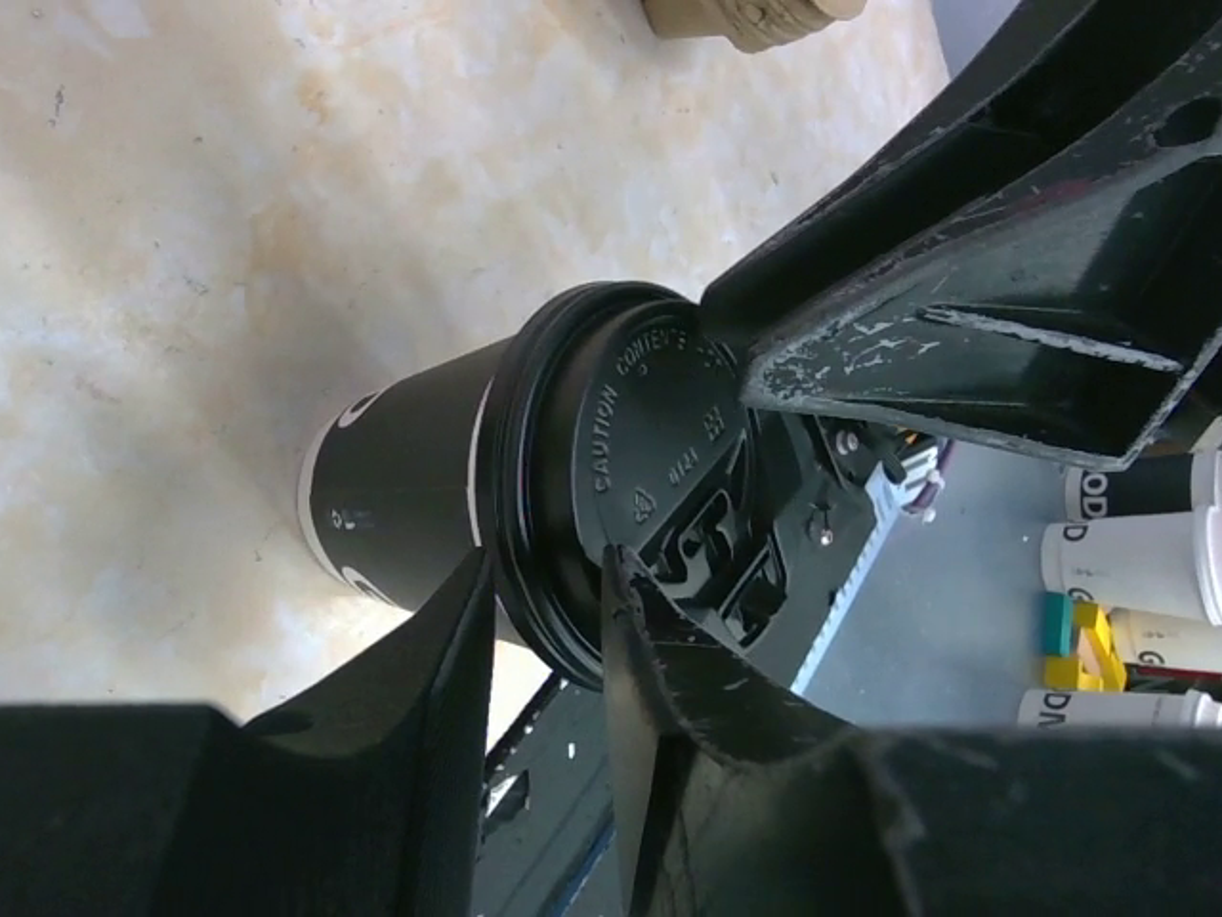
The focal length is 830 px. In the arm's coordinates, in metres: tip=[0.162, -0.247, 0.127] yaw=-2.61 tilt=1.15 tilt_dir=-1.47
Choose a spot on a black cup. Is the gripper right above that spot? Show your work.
Black cup: at (554, 447)
Spot straight below the gripper: (548, 565)
Offset right in the picture ≈ -0.003 m
Offset up in the picture ≈ 0.021 m
Picture right, in the arm's axes = (cos(yaw), sin(yaw)) = (cos(-2.61), sin(-2.61)) = (-0.862, -0.507)
Picture up, in the arm's axes = (-sin(yaw), cos(yaw)) = (0.507, -0.862)
Move = offset right × picture right + offset up × picture up = -0.003 × (-0.862, -0.507) + 0.021 × (0.507, -0.862) = (0.013, -0.017) m
New position = tip + move = (0.162, -0.247) + (0.013, -0.017) = (0.175, -0.264) m
Length of the move = √(0.013² + (-0.017)²) = 0.021 m
Lined up (within 0.02 m)? 0.021 ≥ 0.02, so no
